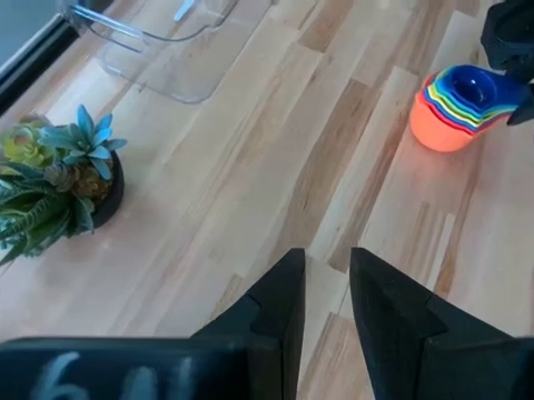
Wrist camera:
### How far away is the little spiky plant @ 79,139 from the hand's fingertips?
10.6 in

